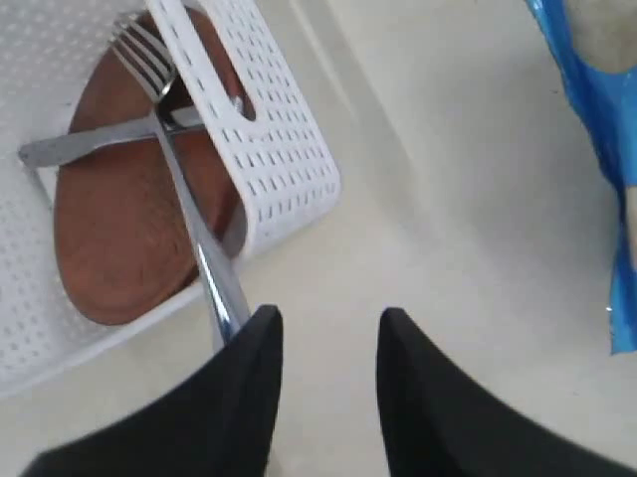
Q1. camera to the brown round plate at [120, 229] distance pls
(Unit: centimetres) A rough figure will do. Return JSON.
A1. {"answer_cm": 23}

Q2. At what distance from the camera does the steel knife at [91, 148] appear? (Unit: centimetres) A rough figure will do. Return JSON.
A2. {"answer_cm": 25}

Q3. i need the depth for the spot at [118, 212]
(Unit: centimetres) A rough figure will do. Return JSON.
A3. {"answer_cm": 24}

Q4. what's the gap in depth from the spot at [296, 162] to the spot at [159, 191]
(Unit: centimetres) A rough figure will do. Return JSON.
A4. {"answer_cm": 3}

